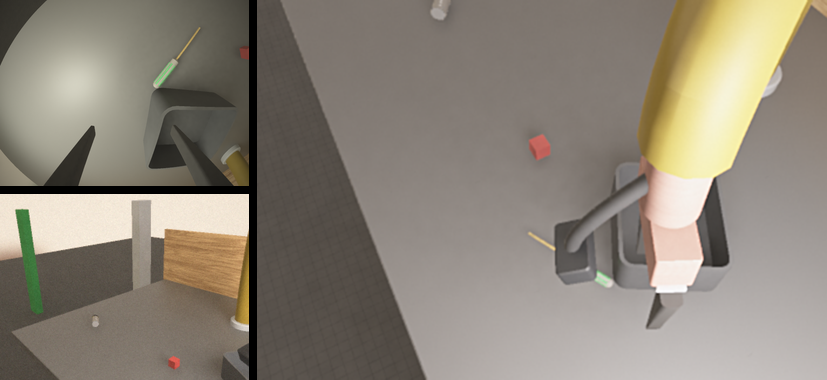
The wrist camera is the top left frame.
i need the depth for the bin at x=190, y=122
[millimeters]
189 mm
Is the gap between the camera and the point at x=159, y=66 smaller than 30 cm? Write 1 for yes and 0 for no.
1
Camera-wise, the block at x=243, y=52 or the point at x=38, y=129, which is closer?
the block at x=243, y=52
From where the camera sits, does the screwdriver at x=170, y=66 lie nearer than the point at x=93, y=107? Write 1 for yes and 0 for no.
1
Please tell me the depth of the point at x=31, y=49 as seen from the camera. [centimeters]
15.6 cm
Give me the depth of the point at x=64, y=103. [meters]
0.192 m
